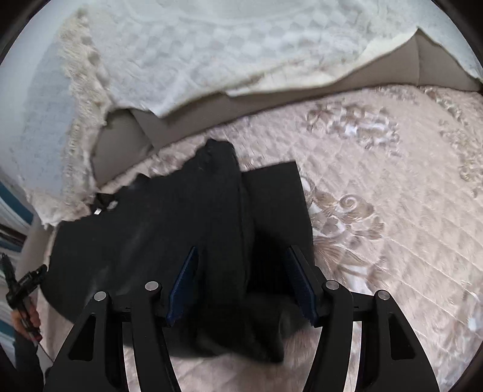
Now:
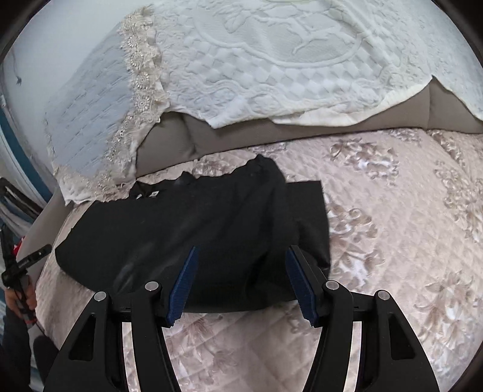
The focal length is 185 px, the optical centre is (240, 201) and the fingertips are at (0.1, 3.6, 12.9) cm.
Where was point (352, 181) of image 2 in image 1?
[339, 154]
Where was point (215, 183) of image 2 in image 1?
[166, 183]
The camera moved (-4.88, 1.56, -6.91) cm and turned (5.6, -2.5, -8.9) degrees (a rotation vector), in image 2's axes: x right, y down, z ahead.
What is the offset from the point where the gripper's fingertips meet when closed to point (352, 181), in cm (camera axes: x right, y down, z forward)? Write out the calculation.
Match in image 1: (339, 154)
Lens distortion: too large to triangulate
Depth by eye ~ 25.0 cm
Right of the camera ~ 17.4 cm
Down from the camera ~ -3.1 cm
From the fingertips = (right, down, depth) - fingertips = (17.4, -3.1, 25.0) - (0.1, 3.6, 12.9) = (17.3, -6.7, 12.1) cm
Would the fingertips close on that exact spot? no
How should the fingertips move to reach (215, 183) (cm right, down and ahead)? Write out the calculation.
Match in image 1: (166, 183)
Lens distortion: too large to triangulate
Depth by eye ~ 32.6 cm
Right of the camera ~ -4.6 cm
Down from the camera ~ -3.1 cm
From the fingertips = (right, down, depth) - fingertips = (-4.6, -3.1, 32.6) - (0.1, 3.6, 12.9) = (-4.7, -6.7, 19.7) cm
Would the fingertips close on that exact spot? no
